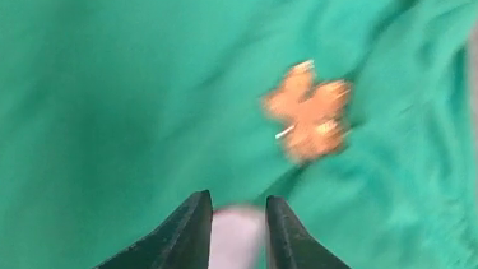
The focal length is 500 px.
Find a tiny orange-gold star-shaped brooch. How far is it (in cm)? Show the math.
Position in the image: (311, 111)
Edge pixels: (293, 66), (332, 152)
Size in pixels = sqrt((332 - 293)^2 + (152 - 66)^2) = 94 px
Real size ≈ 4.5 cm
Depth = focal length * real size / size in pixels = 500 * 4.5 / 94 = 23.9 cm
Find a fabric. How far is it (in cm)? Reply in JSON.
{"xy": [78, 10], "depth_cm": 19.3}
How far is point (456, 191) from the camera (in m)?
0.281
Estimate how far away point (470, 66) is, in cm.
29.5
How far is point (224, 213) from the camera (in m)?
0.220
